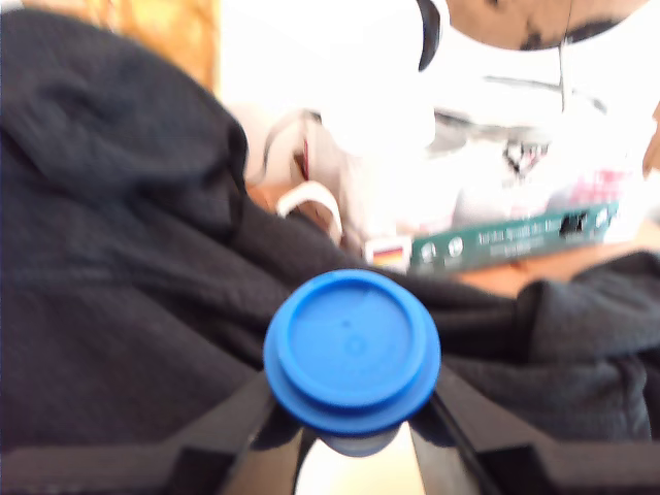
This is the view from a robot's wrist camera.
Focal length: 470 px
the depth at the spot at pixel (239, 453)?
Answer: 0.077 meters
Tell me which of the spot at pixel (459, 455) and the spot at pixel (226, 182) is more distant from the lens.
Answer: The spot at pixel (226, 182)
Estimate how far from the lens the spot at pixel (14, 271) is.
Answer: 0.258 meters
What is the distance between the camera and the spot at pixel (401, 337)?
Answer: 0.094 meters
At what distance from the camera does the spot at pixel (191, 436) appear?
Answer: 0.082 meters
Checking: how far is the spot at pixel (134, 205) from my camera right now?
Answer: 0.288 meters
